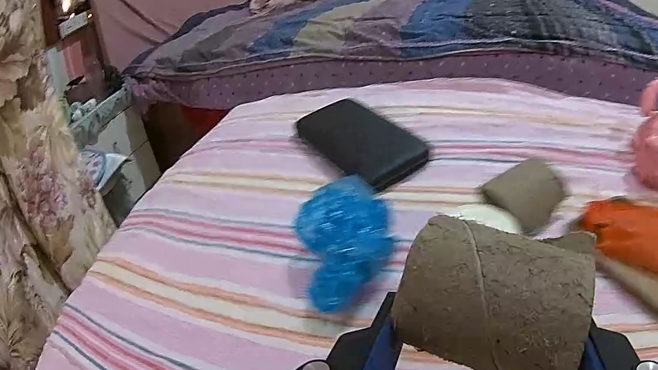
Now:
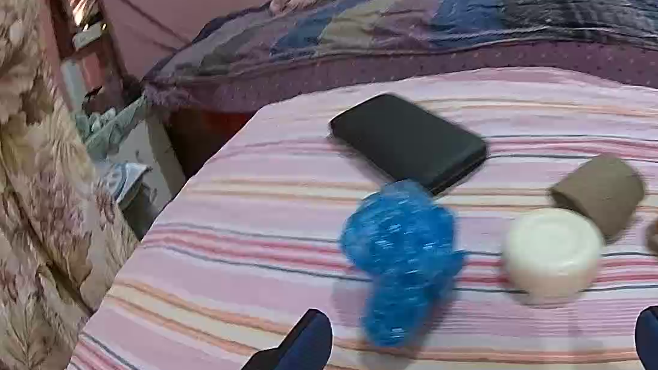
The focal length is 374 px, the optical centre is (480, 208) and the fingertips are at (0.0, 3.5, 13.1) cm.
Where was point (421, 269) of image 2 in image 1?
[356, 248]
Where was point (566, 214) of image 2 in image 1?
[488, 210]
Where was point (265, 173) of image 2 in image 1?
[234, 167]
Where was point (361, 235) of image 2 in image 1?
[310, 220]
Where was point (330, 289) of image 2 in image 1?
[285, 267]
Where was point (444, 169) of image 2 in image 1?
[389, 168]
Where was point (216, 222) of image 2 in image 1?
[191, 209]
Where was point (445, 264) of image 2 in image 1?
[377, 245]
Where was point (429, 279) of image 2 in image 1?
[362, 257]
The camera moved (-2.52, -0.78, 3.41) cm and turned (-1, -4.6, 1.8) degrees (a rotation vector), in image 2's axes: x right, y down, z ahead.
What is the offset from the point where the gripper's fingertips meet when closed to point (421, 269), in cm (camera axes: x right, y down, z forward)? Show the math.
Same point in image 1: (356, 248)
Lens distortion: too large to triangulate
Depth by eye ≈ 17.8 cm
Right of the camera = (x − centre x) × depth / focal length = (421 − 480) × 17.8 / 374 = -2.8 cm
Down from the camera = (y − centre y) × depth / focal length = (269 − 208) × 17.8 / 374 = 2.9 cm
Offset = (right, down, depth) − fingertips = (-2.8, 2.9, 17.8) − (0.0, 3.5, 13.1) = (-2.8, -0.6, 4.7) cm
Between the fingers? no
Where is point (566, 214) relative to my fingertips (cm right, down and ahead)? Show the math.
Same point in image 1: (488, 210)
Lens distortion: small
Corrected for the turn = (488, 210) rotated by (1, 4.6, -1.8) degrees = (518, 203)
Parallax in x = 518 − 566 = -48 px
Pixels from centre = 518 − 480 = 38 px
Depth = (focal length × move right − pixels from centre × move ahead) / parallax = (374 × (-2.52) − 38 × 3.41) / (-48) = (-942.48 − 129.58) / (-48) = -1072.06 / (-48) = 22.3 cm
Right of the camera = (x − centre x) × depth / focal length = (566 − 480) × 22.3 / 374 = 5.1 cm
Down from the camera = (y − centre y) × depth / focal length = (214 − 208) × 22.3 / 374 = 0.4 cm
Offset = (right, down, depth) − fingertips = (5.1, 0.4, 22.3) − (0.0, 3.5, 13.1) = (5.1, -3.1, 9.2) cm
Between the fingers? no
